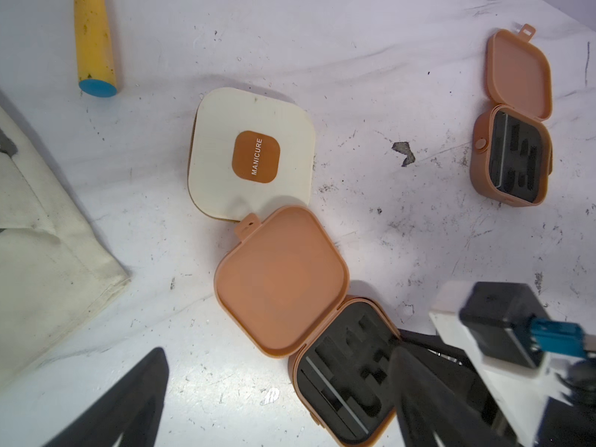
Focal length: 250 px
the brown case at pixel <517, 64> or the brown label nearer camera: The brown label.
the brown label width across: 39mm.
